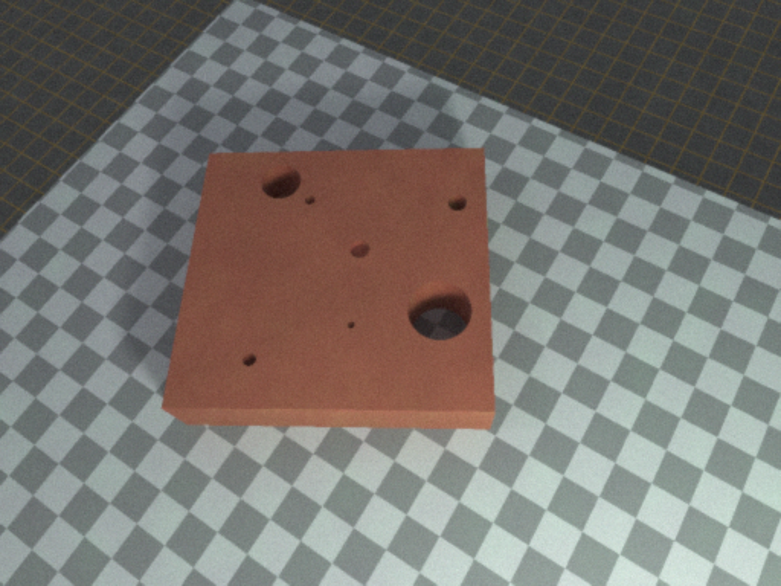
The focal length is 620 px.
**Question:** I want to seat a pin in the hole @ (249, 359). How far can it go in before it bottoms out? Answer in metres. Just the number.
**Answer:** 0.011

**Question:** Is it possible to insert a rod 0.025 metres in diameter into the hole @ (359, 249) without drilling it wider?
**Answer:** No

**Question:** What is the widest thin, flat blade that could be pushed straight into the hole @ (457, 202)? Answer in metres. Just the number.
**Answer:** 0.013

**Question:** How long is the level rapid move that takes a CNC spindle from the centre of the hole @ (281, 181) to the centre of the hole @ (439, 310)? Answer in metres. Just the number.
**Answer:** 0.156

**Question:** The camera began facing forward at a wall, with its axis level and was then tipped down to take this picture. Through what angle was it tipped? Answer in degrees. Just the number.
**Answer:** 65

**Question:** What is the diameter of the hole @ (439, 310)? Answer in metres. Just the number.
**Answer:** 0.042

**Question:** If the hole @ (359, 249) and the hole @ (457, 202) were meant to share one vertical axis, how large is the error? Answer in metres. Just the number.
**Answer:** 0.077

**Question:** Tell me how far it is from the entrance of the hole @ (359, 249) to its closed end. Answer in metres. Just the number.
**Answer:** 0.005

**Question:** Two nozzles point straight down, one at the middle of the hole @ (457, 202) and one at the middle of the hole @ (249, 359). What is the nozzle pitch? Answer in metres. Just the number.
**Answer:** 0.179

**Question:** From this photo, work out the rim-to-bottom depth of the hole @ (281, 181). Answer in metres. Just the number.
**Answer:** 0.034

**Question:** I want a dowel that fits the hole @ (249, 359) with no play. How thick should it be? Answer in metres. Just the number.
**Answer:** 0.009

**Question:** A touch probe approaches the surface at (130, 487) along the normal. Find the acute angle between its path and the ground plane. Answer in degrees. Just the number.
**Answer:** 90

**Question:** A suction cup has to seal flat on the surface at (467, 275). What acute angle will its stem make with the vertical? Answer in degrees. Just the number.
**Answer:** 0

